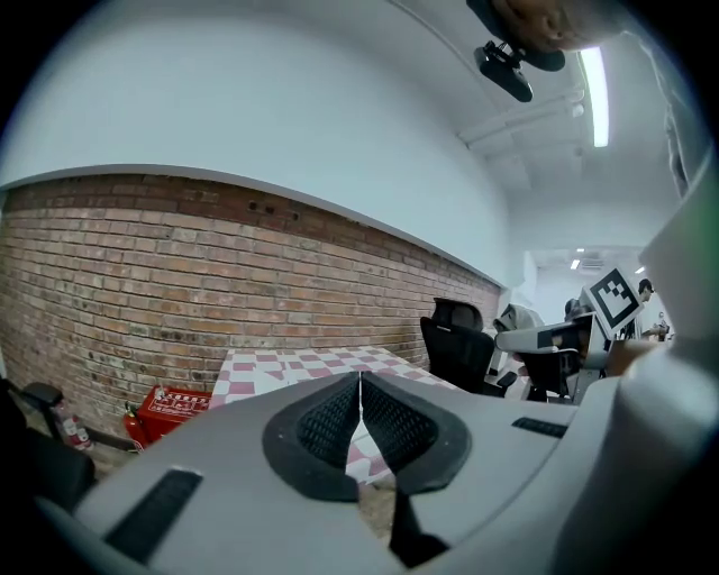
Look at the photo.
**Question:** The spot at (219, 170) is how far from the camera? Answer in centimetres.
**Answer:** ~43.2 cm.

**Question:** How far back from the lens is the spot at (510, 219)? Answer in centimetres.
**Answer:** ~221.3 cm.

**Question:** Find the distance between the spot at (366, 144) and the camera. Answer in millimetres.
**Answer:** ~739 mm.

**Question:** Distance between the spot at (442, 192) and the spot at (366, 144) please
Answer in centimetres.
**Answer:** ~67.4 cm.

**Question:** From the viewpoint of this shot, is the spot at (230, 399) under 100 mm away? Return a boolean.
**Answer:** False

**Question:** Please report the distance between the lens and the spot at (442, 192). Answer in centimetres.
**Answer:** ~108.6 cm.

